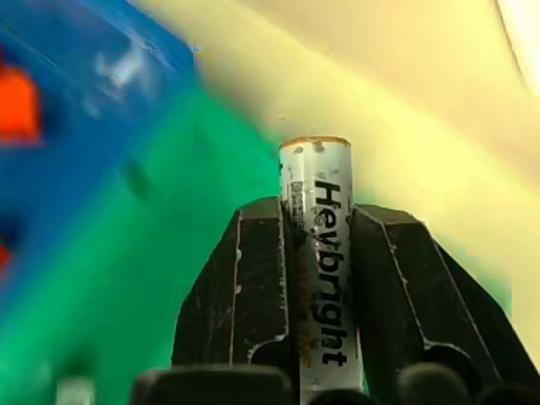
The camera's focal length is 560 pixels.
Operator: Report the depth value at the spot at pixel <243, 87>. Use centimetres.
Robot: 24.3 cm.
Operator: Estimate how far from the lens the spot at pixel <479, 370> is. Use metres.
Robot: 0.062 m.
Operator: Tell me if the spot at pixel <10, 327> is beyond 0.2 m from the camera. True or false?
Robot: False.
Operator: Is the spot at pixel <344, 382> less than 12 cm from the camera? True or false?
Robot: True.
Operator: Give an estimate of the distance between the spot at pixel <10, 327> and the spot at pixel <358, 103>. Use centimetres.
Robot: 17.2 cm.
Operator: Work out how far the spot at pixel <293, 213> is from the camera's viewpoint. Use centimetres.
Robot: 9.9 cm.
